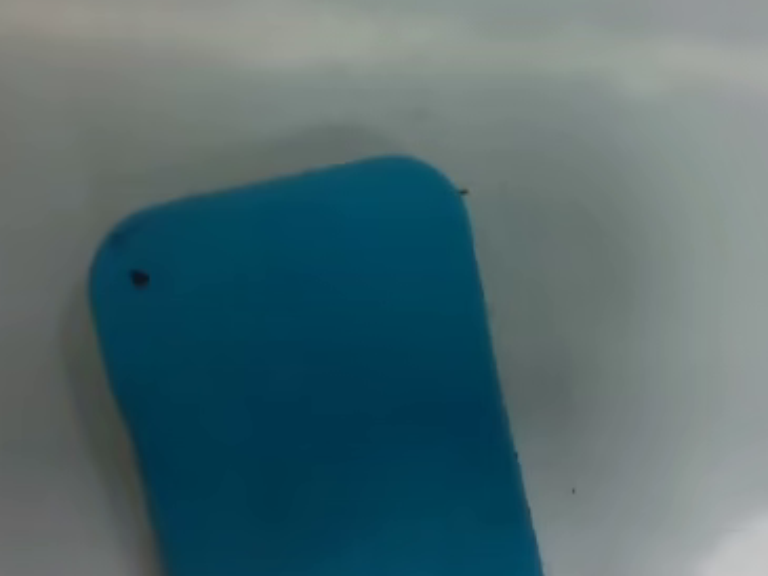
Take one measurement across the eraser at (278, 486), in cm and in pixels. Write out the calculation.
True size ≈ 5.0 cm
Opposite edges: (150, 514), (510, 436)
Size in pixels = √((510 - 150)² + (514 - 436)²) = 368 px
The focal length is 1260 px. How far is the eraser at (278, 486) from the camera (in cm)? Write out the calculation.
Depth = focal length × true size / size in pixels = 1260 × 5.0 / 368 = 17.1 cm
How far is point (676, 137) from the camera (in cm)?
18.1
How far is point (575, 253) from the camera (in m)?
0.179
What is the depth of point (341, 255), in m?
0.173
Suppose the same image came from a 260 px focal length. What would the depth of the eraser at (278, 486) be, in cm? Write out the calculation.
Depth = focal length × true size / size in pixels = 260 × 5.0 / 368 = 3.5 cm
